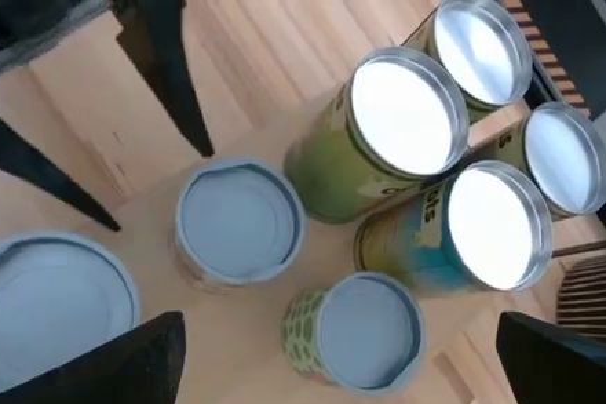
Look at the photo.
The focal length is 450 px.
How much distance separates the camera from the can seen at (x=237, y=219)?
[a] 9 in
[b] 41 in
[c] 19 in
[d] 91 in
a
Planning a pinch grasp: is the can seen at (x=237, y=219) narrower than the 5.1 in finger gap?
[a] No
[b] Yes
b
